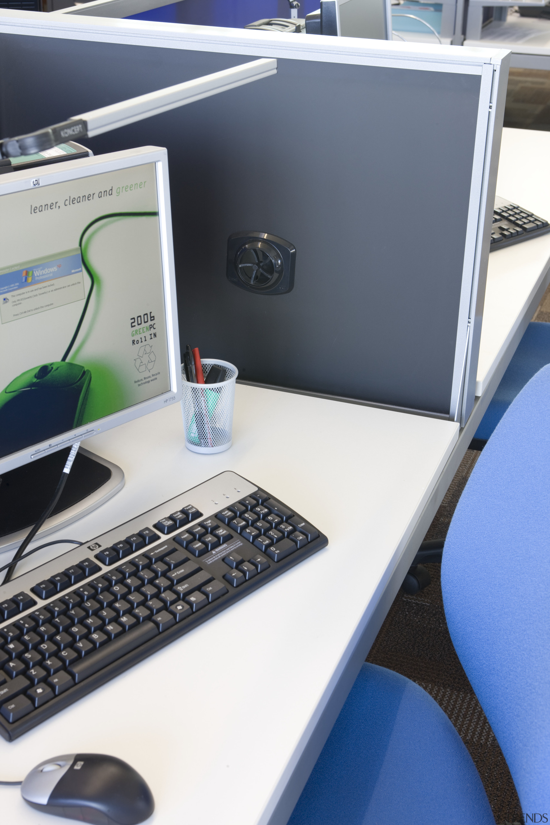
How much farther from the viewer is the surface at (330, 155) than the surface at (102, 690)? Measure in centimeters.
26.2 cm

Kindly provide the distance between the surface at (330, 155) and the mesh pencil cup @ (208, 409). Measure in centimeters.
29.0 cm

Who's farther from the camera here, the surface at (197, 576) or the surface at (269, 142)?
the surface at (269, 142)

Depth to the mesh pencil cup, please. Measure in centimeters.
118.4 cm

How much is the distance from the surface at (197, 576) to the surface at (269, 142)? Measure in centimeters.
47.6 cm

